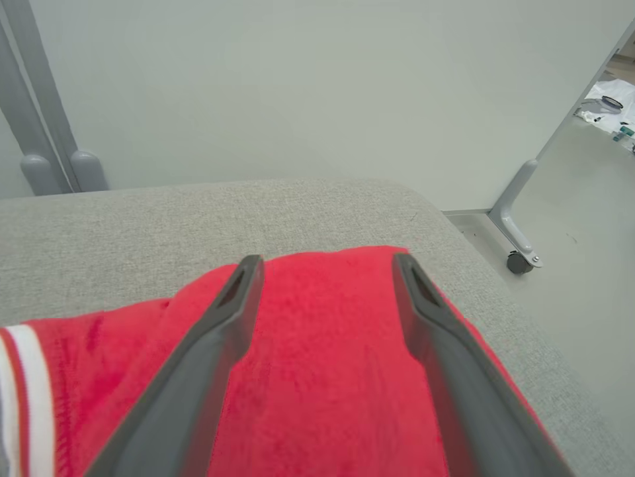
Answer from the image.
<question>What's the depth to the spot at 204,118? Tell me briefly.</question>
<answer>The depth is 52.3 cm.</answer>
<question>Distance between the spot at 481,363 and the spot at 120,296 please
Tell me briefly.</question>
<answer>I'd say 21.8 cm.</answer>
<question>I'd like to know the distance between the spot at 233,309 and the spot at 249,194. Tell me briefly.</question>
<answer>My estimate is 25.4 cm.</answer>
<question>What's the camera's distance to the spot at 249,194? Tell me briefly.</question>
<answer>It's about 32.5 cm away.</answer>
